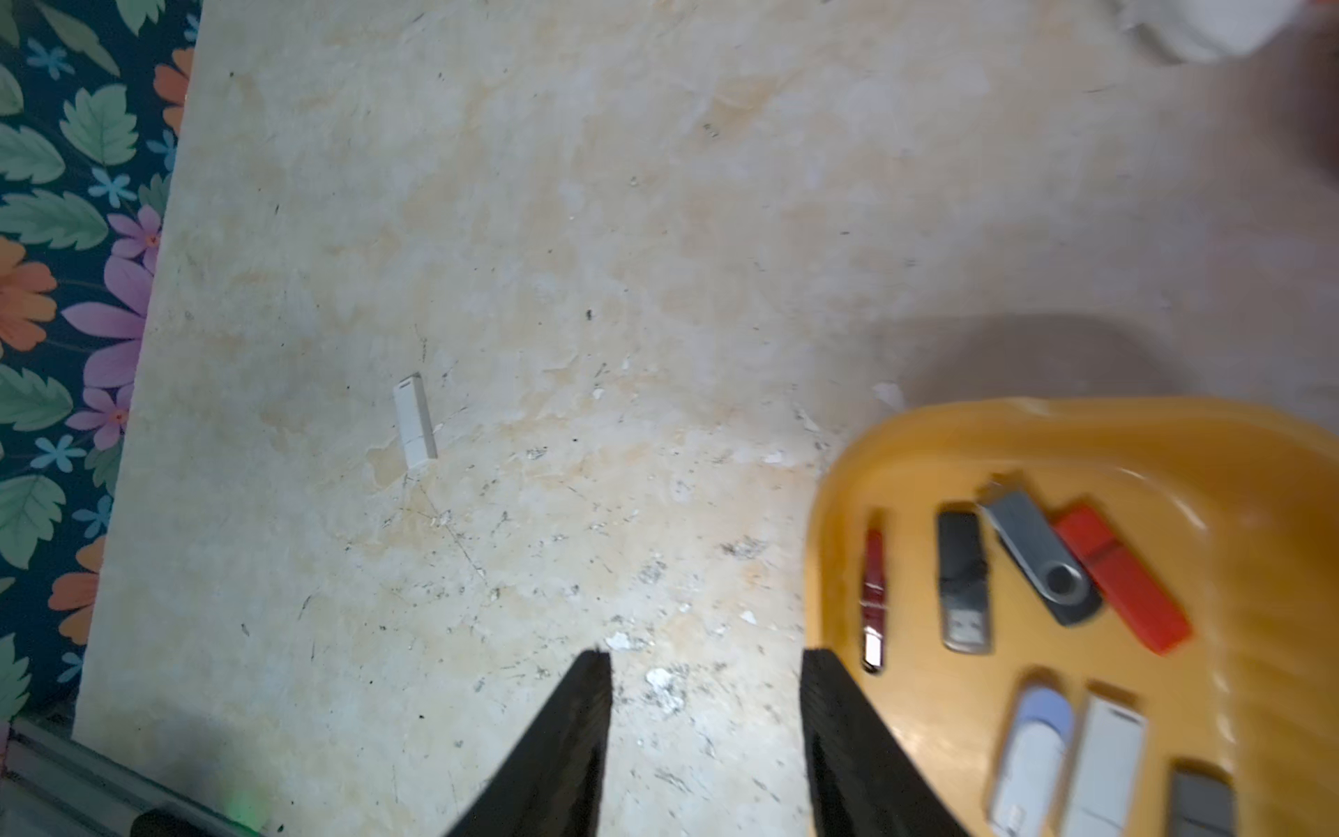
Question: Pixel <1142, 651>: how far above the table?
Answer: Its height is 0 mm.

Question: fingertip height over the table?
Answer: I'd estimate 148 mm.

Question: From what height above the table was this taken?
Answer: It's 244 mm up.

